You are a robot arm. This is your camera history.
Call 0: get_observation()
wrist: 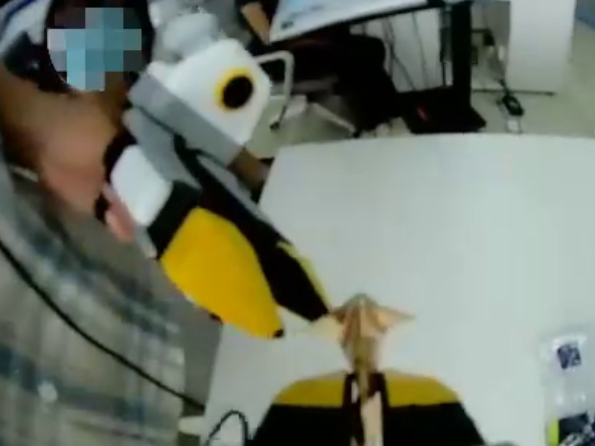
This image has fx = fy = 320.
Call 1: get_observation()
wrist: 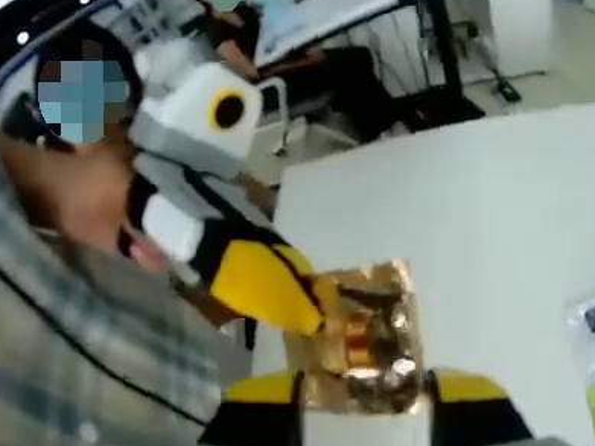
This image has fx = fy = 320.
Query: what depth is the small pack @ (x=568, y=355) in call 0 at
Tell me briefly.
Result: 17.8 cm or so.
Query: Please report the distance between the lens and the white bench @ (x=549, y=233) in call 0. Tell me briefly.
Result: It's roughly 25.0 cm from the lens.
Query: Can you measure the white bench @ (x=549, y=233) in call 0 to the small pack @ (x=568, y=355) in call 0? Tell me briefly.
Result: Roughly 13.2 cm.
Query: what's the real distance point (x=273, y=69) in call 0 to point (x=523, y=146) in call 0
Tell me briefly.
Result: I'd say 118.4 cm.
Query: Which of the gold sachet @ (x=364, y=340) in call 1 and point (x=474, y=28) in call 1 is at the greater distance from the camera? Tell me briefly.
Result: Point (x=474, y=28) in call 1 is the more distant one.
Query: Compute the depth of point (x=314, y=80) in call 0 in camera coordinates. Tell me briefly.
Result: Its depth is about 128.9 cm.
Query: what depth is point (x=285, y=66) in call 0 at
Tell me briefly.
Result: It's about 122.2 cm away.
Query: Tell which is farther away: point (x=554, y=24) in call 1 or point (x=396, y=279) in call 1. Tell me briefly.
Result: That would be point (x=554, y=24) in call 1.
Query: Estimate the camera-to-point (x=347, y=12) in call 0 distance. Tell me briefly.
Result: Looks like 30.7 cm.
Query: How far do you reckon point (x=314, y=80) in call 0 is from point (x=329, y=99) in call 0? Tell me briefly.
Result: My estimate is 30.6 cm.
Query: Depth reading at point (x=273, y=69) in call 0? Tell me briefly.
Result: 128.2 cm or so.
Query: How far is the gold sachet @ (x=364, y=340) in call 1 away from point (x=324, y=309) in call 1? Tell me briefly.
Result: I'd say 2.2 cm.
